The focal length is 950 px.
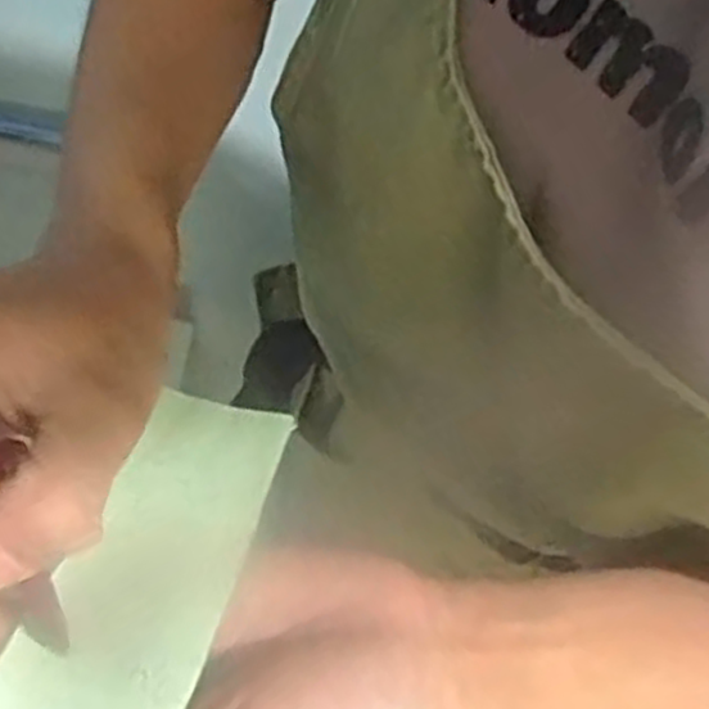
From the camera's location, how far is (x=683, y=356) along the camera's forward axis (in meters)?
0.242

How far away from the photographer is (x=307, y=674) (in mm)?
225

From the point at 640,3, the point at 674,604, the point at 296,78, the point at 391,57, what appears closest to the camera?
the point at 640,3

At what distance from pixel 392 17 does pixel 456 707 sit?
0.594 feet

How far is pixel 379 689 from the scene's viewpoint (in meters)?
0.224

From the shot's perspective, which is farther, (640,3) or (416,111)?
(416,111)

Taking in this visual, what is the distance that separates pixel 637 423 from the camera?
26.3 cm

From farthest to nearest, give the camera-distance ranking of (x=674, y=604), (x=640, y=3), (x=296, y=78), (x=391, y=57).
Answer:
(x=296, y=78)
(x=674, y=604)
(x=391, y=57)
(x=640, y=3)

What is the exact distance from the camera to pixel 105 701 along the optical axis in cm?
23.2

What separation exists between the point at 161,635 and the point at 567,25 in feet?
0.601

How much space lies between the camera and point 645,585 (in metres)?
0.301

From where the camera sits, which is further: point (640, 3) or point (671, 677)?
point (671, 677)

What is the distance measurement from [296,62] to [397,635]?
0.640 ft

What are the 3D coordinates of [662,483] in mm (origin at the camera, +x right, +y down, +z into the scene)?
(82, 35, 270)

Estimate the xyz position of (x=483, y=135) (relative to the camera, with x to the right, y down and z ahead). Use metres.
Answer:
(0.033, -0.058, 0.255)

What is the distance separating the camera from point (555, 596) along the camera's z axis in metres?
0.286

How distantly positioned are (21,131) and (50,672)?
2.134 ft

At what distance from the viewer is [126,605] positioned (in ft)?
0.815

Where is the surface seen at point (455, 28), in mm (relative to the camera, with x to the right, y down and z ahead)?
(25, -84, 248)

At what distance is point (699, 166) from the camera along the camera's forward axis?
0.222 meters

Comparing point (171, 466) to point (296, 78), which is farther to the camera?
point (296, 78)

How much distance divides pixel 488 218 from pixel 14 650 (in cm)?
16.9

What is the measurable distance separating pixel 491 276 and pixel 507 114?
0.156 ft
